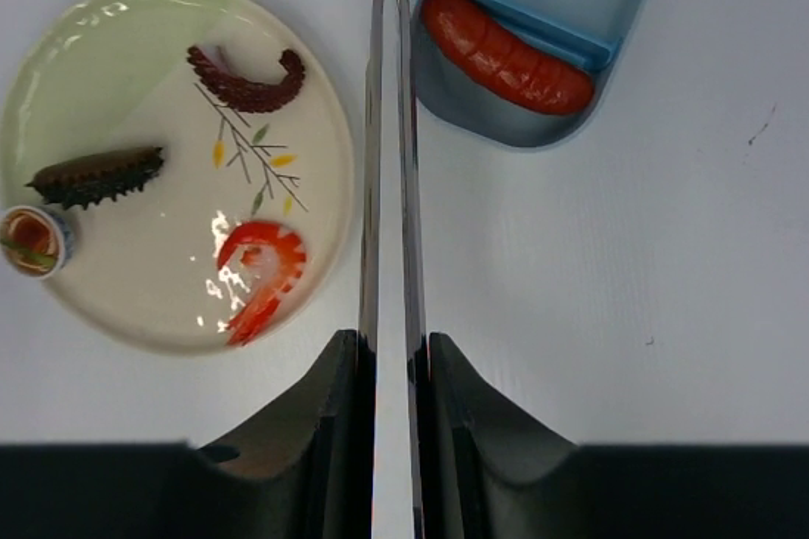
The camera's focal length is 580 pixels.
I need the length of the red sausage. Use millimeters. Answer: Around 93 mm long.
